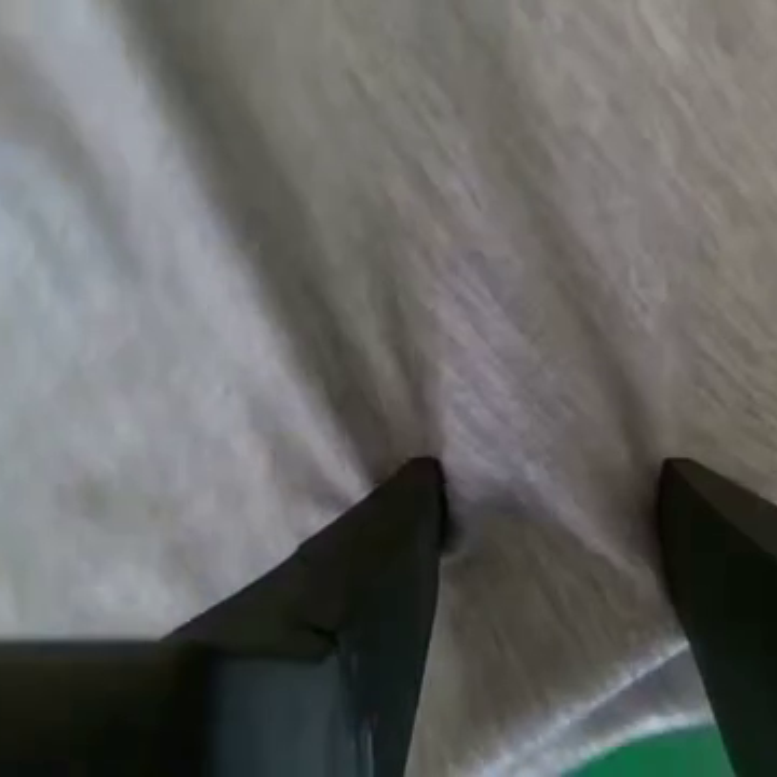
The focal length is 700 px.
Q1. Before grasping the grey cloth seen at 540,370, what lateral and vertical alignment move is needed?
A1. left 0.00 meters and up 0.02 meters

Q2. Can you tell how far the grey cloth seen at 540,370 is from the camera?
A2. 0.10 meters

